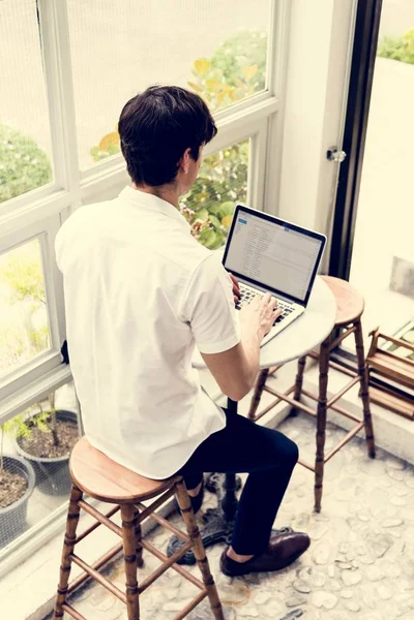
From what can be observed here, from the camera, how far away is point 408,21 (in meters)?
2.84

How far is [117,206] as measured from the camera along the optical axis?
73.4 inches

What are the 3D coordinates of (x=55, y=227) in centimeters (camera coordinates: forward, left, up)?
(237, 45, 24)

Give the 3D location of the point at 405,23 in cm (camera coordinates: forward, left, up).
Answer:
(285, -71, 102)

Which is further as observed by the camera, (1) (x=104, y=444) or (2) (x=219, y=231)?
(2) (x=219, y=231)

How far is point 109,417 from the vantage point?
2.02 m

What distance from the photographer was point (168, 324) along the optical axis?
183 cm

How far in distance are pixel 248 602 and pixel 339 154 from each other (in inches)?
65.2

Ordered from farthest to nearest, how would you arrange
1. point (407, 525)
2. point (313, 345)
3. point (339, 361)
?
point (339, 361) > point (407, 525) > point (313, 345)

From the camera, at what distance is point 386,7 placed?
285 centimetres

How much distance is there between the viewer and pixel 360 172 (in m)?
3.17

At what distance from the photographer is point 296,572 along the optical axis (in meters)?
2.73

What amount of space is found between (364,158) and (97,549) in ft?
5.87

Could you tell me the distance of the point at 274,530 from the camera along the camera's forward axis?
282cm

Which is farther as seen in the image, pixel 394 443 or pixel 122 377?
pixel 394 443

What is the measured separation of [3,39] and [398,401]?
81.9 inches

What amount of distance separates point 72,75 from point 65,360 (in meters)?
0.89

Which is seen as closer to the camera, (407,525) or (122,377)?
(122,377)

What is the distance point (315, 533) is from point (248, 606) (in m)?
0.40

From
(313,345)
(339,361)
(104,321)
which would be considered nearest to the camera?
(104,321)

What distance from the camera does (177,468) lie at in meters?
2.07

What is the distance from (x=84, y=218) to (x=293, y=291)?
845 millimetres

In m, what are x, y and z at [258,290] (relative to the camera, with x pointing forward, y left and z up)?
(2.56, -0.16, 0.06)
